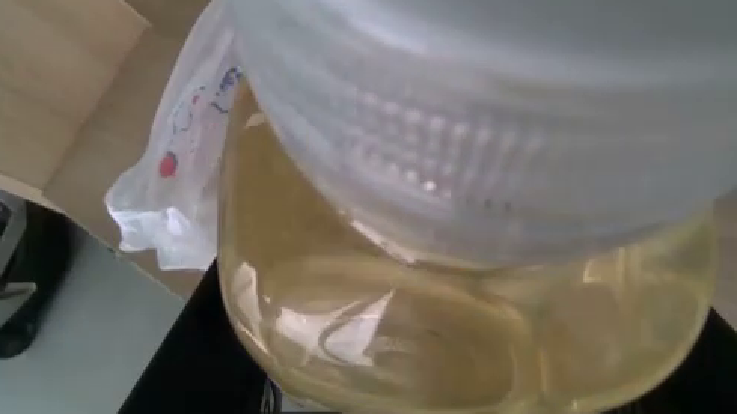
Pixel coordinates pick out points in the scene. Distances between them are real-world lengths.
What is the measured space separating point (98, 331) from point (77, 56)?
1261 mm

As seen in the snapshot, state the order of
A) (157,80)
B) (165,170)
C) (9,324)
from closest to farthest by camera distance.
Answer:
(165,170)
(157,80)
(9,324)

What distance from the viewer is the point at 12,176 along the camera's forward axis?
2.480 feet

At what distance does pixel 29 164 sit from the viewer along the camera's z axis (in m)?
0.766

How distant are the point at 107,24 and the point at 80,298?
1373 millimetres

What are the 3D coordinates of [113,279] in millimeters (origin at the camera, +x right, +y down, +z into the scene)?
(-919, 261, 1784)

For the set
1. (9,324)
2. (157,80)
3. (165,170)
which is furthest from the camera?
(9,324)

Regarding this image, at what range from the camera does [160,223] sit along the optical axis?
0.462m

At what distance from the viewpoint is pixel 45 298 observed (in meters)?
1.855

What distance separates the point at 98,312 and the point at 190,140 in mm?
1531

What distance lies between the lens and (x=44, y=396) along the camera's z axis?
1708 mm

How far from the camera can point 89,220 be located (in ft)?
2.291

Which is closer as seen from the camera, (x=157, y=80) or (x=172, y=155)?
(x=172, y=155)

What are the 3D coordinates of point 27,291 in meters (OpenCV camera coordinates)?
(-1.241, 0.308, 1.799)

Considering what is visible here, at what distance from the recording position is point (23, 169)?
0.763m

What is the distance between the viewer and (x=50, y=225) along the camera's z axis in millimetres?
1812

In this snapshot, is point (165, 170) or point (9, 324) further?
point (9, 324)

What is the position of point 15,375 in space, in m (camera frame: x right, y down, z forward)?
(-1.289, 0.618, 1.805)

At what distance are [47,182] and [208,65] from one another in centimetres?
45.6

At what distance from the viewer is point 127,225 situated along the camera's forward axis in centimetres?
46.2

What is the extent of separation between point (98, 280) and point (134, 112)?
1299 mm

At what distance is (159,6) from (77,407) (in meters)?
1.426
